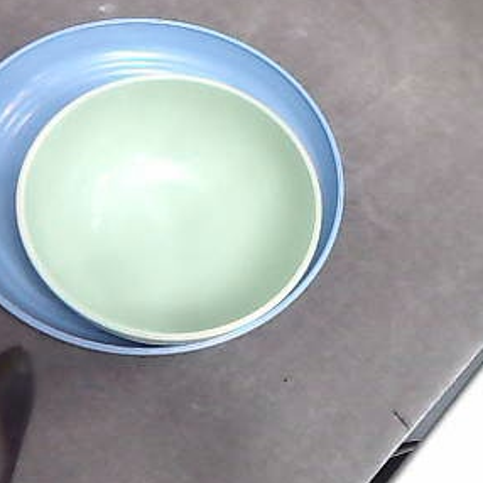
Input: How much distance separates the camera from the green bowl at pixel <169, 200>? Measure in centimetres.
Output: Looks like 41.1 centimetres.
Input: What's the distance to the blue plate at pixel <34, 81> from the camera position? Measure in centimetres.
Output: Estimated at 41.9 centimetres.
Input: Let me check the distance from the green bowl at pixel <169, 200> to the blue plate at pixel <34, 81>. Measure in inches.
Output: ~3.9 inches
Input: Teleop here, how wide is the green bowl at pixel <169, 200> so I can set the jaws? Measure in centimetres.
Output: That'd be about 14.3 centimetres.
